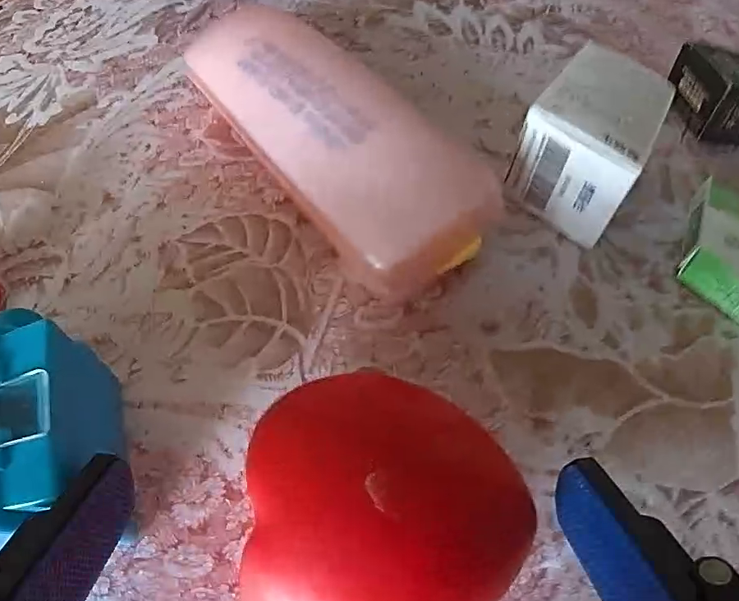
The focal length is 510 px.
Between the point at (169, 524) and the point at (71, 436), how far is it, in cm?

~4 cm

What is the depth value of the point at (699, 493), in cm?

Close to 12 cm.

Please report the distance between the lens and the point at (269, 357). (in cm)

It's roughly 14 cm from the lens.

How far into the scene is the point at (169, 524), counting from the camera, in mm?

Estimated at 119 mm.

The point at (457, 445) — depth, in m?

The point at (457, 445) sits about 0.09 m away.

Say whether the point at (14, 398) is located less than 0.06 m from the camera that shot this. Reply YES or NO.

NO

